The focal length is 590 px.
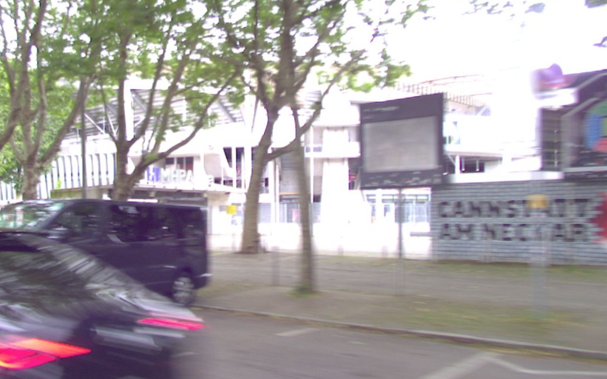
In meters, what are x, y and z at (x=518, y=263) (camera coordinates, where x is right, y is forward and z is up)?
(5.90, 18.22, -2.06)

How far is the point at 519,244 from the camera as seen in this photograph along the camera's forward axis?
18620mm

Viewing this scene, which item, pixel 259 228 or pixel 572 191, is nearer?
pixel 572 191

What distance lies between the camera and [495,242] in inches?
745

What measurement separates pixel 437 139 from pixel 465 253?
3509 mm

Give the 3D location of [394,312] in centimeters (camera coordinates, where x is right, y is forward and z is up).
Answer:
(149, 1052, -203)

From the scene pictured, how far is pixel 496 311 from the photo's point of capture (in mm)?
10393

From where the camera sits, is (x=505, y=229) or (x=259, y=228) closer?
(x=505, y=229)

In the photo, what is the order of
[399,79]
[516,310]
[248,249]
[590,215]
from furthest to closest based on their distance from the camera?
[399,79] → [248,249] → [590,215] → [516,310]

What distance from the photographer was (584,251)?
17.9 m

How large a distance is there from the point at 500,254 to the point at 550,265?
5.72ft

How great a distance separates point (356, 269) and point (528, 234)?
5147mm

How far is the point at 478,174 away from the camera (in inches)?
757

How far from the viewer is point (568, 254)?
18038 mm

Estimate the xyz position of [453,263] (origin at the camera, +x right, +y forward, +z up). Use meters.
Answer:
(4.28, 18.56, -2.12)

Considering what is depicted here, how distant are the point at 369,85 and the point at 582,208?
43.8ft

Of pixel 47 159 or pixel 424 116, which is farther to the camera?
pixel 47 159

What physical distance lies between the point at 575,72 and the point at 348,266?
957cm

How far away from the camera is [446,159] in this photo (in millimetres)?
19301

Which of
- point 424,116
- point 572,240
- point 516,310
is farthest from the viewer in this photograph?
point 424,116

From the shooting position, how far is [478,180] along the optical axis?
1925cm

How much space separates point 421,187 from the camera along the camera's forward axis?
1956 cm

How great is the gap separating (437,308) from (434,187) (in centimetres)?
899
